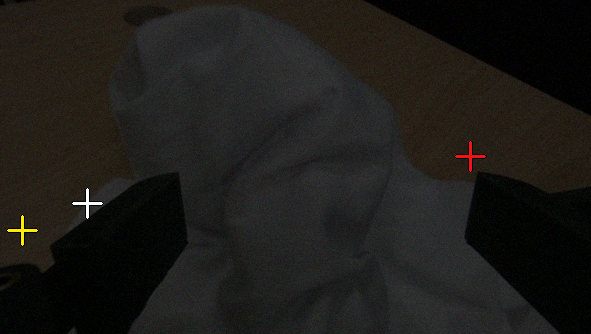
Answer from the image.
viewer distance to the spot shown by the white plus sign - 17.3 centimetres
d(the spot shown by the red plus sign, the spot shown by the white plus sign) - 26.6 centimetres
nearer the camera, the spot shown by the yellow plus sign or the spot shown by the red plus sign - The spot shown by the yellow plus sign
